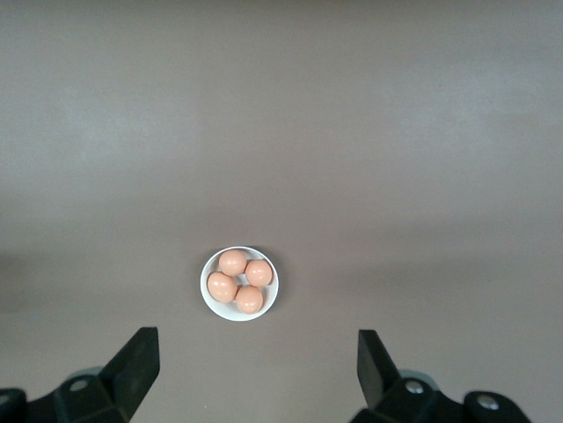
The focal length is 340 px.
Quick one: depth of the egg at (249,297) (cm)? 51.5 cm.
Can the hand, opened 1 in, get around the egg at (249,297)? No.
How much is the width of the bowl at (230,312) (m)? 0.120 m.
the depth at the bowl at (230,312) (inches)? 21.0 in.
